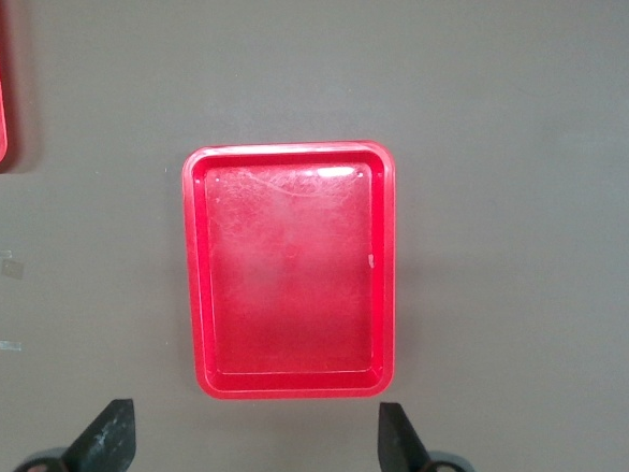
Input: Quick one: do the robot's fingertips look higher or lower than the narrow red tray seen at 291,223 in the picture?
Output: Lower
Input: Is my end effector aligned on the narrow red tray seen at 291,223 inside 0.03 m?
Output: No
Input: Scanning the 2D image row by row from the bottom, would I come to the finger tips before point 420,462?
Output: No
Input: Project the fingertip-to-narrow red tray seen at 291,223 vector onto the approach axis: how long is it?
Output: About 0.399 m
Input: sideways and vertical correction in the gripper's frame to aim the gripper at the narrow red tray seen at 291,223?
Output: Right by 0.019 m; up by 0.063 m
